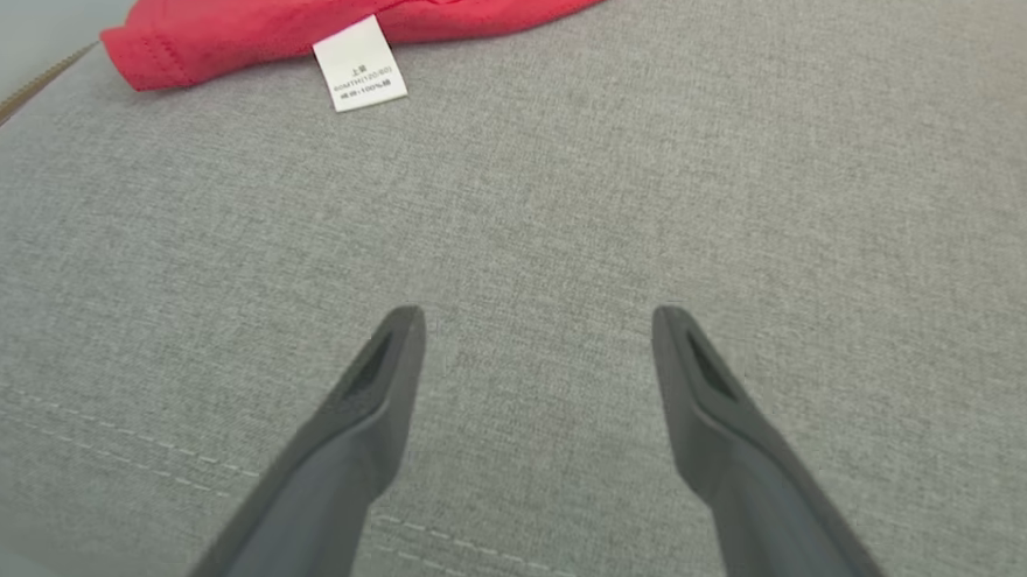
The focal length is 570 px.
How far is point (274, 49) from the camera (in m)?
0.205
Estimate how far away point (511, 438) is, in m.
0.151
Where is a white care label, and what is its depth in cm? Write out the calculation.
Location: (351, 53)
Edge pixels: (325, 79), (392, 54)
Size in pixels = √((392 − 325)² + (79 − 54)²) = 72 px
Physical size ≈ 2.6 cm
Distance = focal length × physical size / size in pixels = 570 × 2.6 / 72 = 20.6 cm
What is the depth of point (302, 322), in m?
0.161
